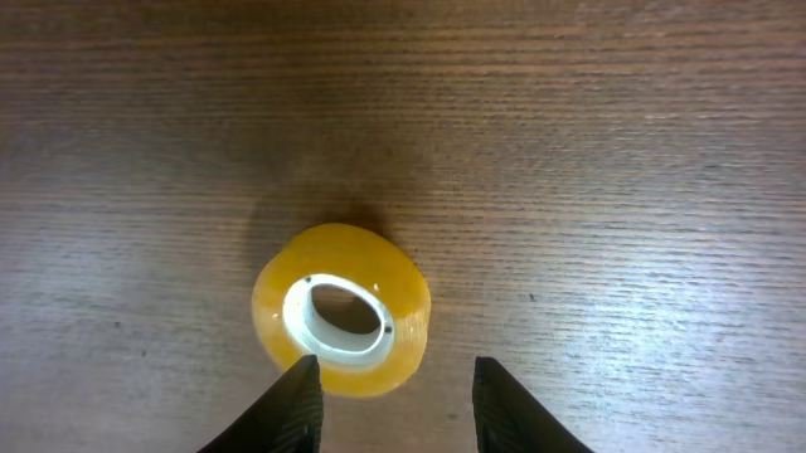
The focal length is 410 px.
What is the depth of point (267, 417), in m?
0.06
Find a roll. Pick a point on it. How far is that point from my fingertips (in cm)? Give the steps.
Where the fingertips would meet: pixel (398, 374), depth ≈ 9.5 cm
Roll: pixel (336, 256), depth ≈ 12.4 cm
Forward = object depth - fingertip depth = 12.4 - 9.5 = 2.9 cm
Right of the fingertips ≈ -1.9 cm
Down from the fingertips ≈ -2.5 cm
Distance = √(forward² + right² + down²) = √(2.9² + (-1.9)² + (-2.5)²) = 4.3 cm
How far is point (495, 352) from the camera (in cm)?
14.7
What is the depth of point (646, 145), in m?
0.12
